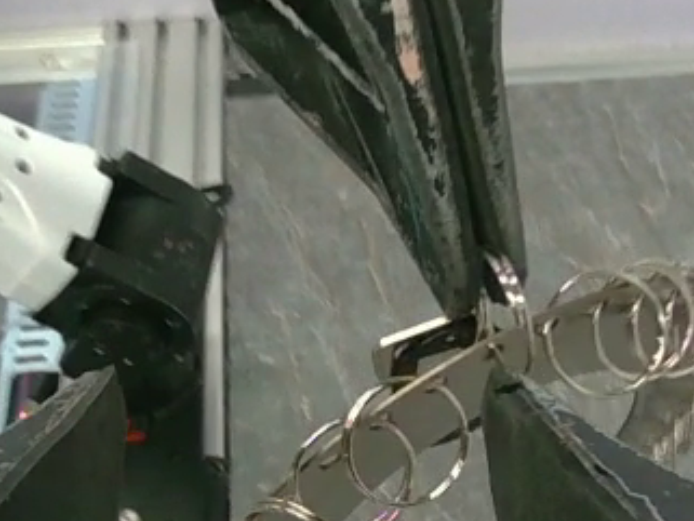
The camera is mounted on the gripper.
Distance of pixel 586,107 from the lens? Answer: Close to 65.8 centimeters.
What's the z-distance of pixel 615,308 from the camera? Answer: It's roughly 17.0 centimeters from the lens.
Say which is more distant from the camera: pixel 411,424 or pixel 228,243. Answer: pixel 228,243
What distance separates pixel 50,316 from the camera? Answer: I'd say 40.8 centimeters.
